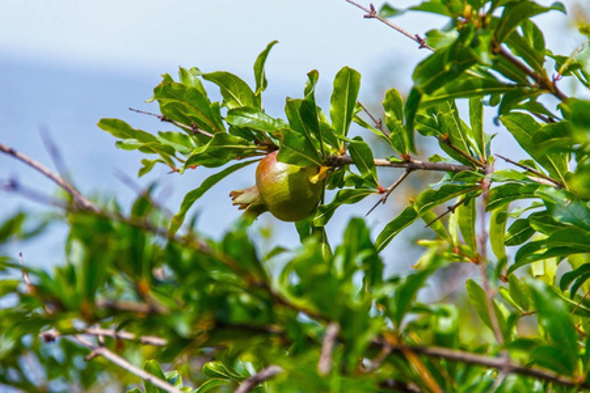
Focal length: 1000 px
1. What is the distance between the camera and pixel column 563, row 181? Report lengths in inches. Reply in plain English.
Approximately 27.2 inches.
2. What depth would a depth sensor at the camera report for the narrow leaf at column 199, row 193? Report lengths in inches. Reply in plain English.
Around 27.9 inches.
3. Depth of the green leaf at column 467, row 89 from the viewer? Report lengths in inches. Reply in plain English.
23.1 inches, roughly.
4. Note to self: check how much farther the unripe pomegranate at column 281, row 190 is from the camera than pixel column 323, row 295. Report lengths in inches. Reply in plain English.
By about 9.1 inches.
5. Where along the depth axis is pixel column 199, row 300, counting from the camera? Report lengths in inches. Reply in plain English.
The camera is 19.2 inches from pixel column 199, row 300.
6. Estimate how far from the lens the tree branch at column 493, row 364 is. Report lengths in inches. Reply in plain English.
Maybe 18.6 inches.
